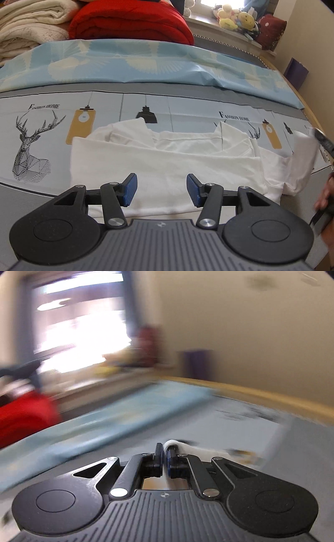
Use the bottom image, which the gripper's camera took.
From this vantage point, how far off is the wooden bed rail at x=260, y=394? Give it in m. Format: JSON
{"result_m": 0.576}

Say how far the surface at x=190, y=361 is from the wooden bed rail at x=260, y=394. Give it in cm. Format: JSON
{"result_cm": 70.4}

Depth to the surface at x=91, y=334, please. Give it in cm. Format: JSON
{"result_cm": 168.3}

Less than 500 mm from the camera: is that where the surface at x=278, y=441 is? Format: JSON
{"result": true}

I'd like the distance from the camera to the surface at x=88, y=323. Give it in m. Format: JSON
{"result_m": 1.621}

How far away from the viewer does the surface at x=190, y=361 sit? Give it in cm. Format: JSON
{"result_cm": 116.9}

